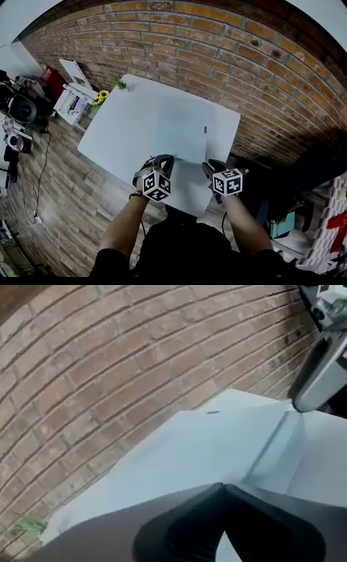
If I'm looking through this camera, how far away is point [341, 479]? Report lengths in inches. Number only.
5.3
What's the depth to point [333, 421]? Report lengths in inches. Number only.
7.4
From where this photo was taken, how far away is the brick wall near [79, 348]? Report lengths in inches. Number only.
15.2
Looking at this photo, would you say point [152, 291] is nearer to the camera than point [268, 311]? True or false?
true
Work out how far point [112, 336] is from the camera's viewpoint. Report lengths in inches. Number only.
15.6
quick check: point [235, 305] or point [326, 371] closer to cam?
point [326, 371]
